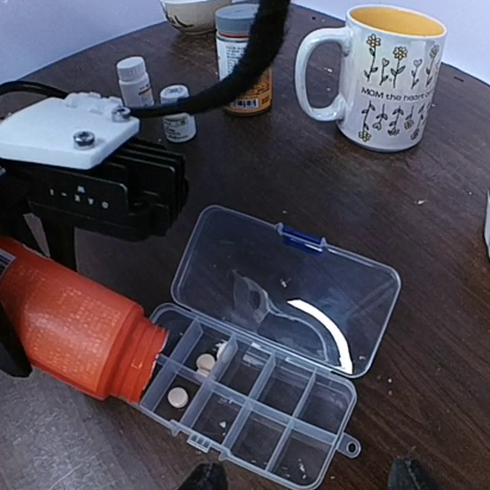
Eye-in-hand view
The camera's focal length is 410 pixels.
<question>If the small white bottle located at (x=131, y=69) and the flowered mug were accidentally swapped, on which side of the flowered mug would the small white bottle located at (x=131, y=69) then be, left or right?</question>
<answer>Right</answer>
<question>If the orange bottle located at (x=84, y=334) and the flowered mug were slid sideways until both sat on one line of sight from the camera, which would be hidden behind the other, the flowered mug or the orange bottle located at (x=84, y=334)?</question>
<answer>The flowered mug</answer>
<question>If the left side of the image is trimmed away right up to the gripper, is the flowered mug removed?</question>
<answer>No</answer>
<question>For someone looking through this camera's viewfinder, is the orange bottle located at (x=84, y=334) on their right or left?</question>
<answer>Left</answer>
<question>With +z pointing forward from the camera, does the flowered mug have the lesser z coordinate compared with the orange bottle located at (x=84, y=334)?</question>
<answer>No</answer>
